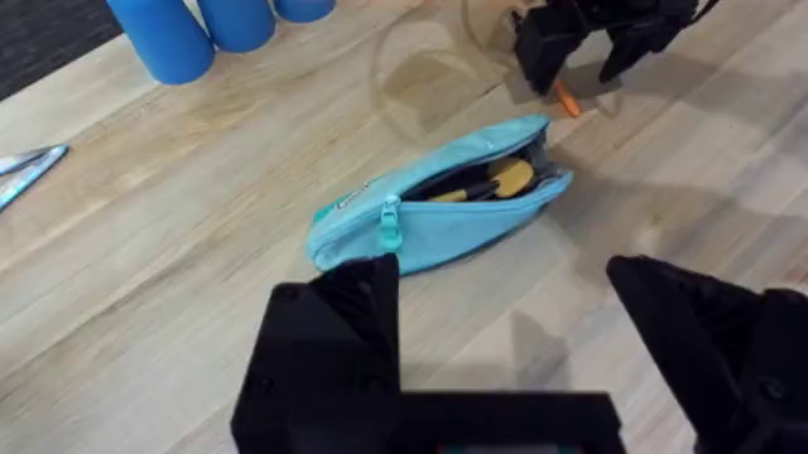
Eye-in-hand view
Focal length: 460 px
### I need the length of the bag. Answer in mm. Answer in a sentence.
Physically, the bag is about 232 millimetres in length.

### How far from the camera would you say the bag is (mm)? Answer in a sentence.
The picture puts the bag at a depth of 365 millimetres.

